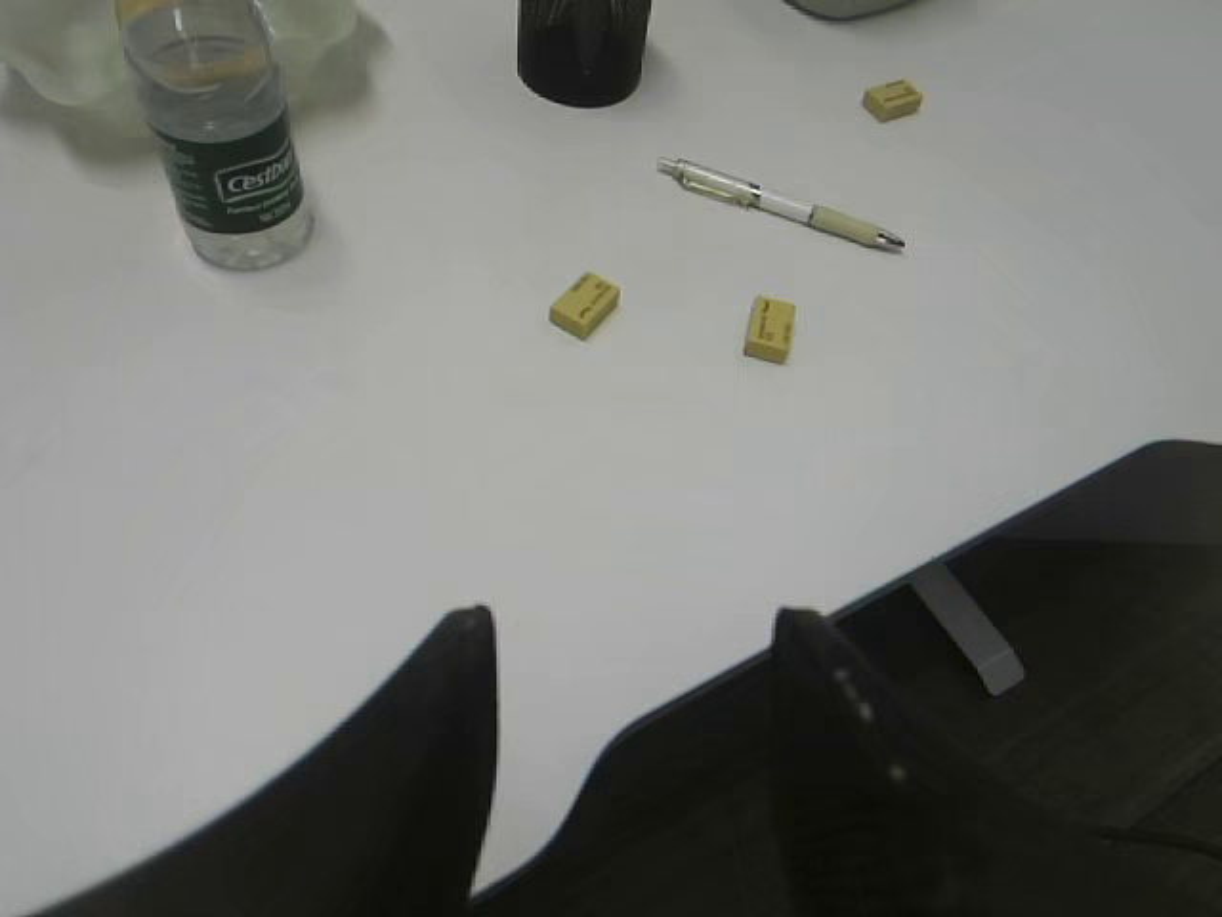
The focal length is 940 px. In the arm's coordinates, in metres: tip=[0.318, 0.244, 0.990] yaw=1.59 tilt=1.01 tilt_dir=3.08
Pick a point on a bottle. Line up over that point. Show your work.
Bottle: at (197, 56)
Spot straight below the gripper: below the picture
Error right in the picture ~ -0.153 m
Error up in the picture ~ 0.292 m
Picture right, in the arm's axes = (cos(yaw), sin(yaw)) = (cos(1.59), sin(1.59)) = (-0.019, 1.000)
Picture up, in the arm's axes = (-sin(yaw), cos(yaw)) = (-1.000, -0.019)
Move = error right * picture right + error up * picture up = -0.153 * (-0.019, 1.000) + 0.292 * (-1.000, -0.019) = (-0.289, -0.159) m
Goal = tip + move = (0.318, 0.244) + (-0.289, -0.159) = (0.029, 0.085) m
Length of the move = sqrt((-0.289)**2 + (-0.159)**2) = 0.330 m
Already lined up (within 0.02 m)? 0.330 >= 0.02, so no
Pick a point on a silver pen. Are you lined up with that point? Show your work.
Silver pen: at (711, 182)
Spot straight below the gripper: below the picture
Error right in the picture ~ 0.078 m
Error up in the picture ~ 0.377 m
Picture right, in the arm's axes = (cos(yaw), sin(yaw)) = (cos(1.59), sin(1.59)) = (-0.019, 1.000)
Picture up, in the arm's axes = (-sin(yaw), cos(yaw)) = (-1.000, -0.019)
Move = error right * picture right + error up * picture up = 0.078 * (-0.019, 1.000) + 0.377 * (-1.000, -0.019) = (-0.378, 0.071) m
Goal = tip + move = (0.318, 0.244) + (-0.378, 0.071) = (-0.060, 0.315) m
Length of the move = sqrt((-0.378)**2 + 0.071**2) = 0.385 m
Lined up (within 0.02 m)? 0.385 >= 0.02, so no
